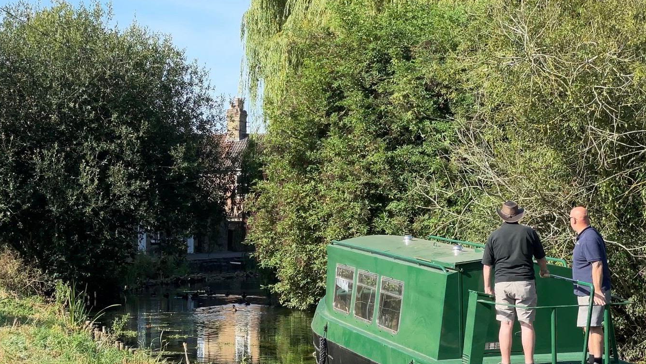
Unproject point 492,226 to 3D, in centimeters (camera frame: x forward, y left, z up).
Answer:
(1528, -287, -76)

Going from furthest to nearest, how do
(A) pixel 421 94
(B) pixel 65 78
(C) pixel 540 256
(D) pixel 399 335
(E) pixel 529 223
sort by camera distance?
(B) pixel 65 78, (A) pixel 421 94, (E) pixel 529 223, (D) pixel 399 335, (C) pixel 540 256

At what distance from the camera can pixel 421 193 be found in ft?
59.5

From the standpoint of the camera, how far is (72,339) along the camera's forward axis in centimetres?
1173

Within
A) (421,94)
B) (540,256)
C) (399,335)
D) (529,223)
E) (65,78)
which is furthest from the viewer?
(65,78)

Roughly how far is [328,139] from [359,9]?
10.0ft

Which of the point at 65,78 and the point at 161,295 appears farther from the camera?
the point at 161,295

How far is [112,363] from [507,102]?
7875 mm

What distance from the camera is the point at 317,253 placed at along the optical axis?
2083cm

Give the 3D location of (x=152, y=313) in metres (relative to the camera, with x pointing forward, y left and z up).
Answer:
(23.04, 4.35, -3.34)

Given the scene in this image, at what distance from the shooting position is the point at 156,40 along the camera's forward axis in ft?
80.9

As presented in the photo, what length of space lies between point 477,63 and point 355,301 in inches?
186

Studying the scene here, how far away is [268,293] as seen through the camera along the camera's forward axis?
29.3 meters

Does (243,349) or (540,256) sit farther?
(243,349)

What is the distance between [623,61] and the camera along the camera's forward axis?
13.8 meters

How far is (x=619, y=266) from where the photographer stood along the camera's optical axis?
14364mm

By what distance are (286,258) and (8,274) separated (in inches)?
252

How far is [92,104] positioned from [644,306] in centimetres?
1424

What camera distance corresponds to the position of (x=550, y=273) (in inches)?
450

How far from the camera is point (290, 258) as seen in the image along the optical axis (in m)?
21.3

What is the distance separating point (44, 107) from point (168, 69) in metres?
3.73

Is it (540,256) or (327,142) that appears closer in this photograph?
(540,256)

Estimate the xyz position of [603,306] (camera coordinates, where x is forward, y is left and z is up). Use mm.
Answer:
(9539, -2977, -1315)
